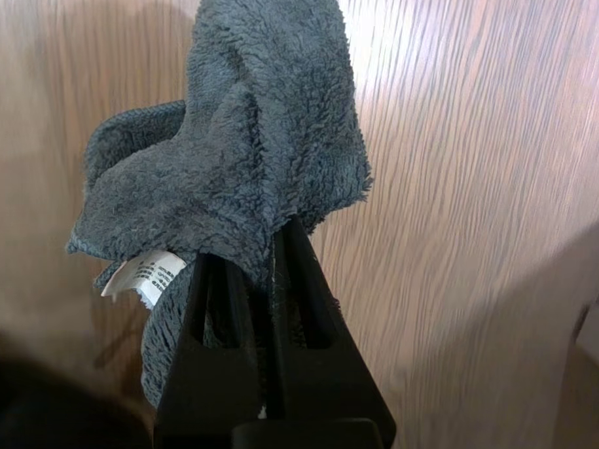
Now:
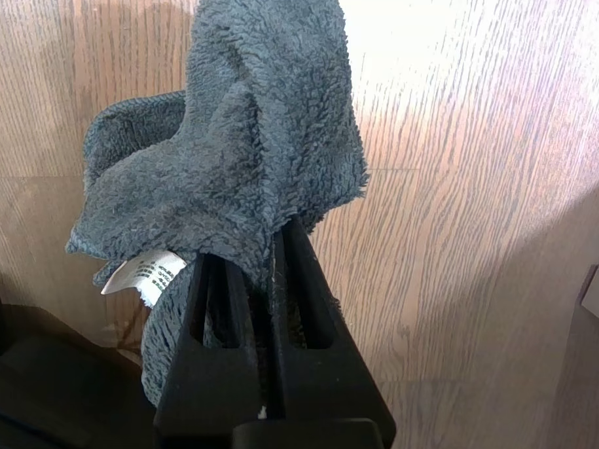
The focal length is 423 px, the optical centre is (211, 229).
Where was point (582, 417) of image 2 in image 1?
out of view
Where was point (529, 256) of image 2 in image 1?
[521, 297]
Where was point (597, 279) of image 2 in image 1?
[590, 318]
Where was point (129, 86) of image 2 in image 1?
hidden
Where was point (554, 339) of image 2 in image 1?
[551, 375]
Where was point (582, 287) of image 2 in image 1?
[576, 325]
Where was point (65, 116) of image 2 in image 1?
[57, 178]
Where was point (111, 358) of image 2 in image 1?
[110, 413]
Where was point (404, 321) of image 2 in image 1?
[400, 364]
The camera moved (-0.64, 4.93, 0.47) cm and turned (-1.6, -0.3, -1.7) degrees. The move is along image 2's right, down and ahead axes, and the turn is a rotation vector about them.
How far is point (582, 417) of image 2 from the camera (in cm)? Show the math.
Match in image 1: out of view, so can't triangulate
Depth ~ 62.5 cm
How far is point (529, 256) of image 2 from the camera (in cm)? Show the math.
Match in image 1: (521, 297)
Lens distortion: too large to triangulate
Depth ~ 51.6 cm
